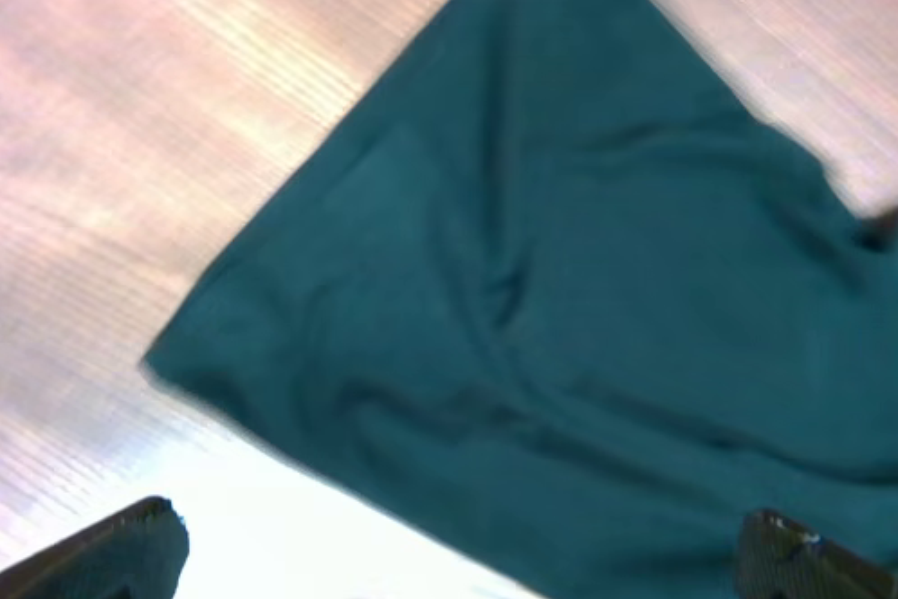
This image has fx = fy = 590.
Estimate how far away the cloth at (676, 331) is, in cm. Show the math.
Physical size ~ 36.8 cm
Opposite edges: (524, 584), (792, 141)
Size in pixels = sqrt((792 - 524)**2 + (584 - 141)**2) = 518 px
Depth = focal length * physical size / size in pixels = 590 * 36.8 / 518 = 41.9 cm
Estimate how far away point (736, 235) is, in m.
0.416
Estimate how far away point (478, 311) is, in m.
0.381
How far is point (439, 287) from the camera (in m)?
0.376
